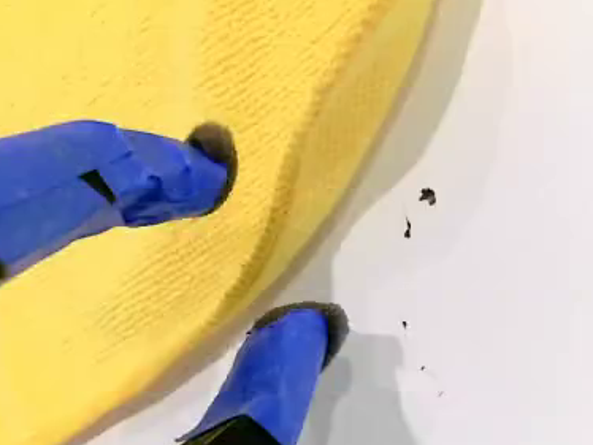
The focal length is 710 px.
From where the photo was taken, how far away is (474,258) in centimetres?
14.2

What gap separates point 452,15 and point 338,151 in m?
0.037

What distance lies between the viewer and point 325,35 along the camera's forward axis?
0.463ft

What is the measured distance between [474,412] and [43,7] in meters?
0.145

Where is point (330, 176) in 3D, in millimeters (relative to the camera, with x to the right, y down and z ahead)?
(7, -9, 147)

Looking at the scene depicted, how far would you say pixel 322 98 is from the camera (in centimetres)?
13.9

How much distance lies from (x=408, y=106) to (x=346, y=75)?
1.9 centimetres

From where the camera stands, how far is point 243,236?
15.0cm

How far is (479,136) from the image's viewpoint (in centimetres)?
14.2

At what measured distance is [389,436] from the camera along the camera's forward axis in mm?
152

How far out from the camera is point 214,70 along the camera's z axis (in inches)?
6.11

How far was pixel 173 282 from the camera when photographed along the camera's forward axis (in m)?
0.161

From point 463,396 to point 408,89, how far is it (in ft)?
0.214

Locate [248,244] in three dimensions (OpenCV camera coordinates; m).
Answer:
(-0.010, 0.005, 0.149)

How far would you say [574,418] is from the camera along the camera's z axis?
129mm

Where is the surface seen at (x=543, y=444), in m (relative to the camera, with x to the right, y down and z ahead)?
(0.047, 0.042, 0.132)

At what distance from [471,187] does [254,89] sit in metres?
0.049
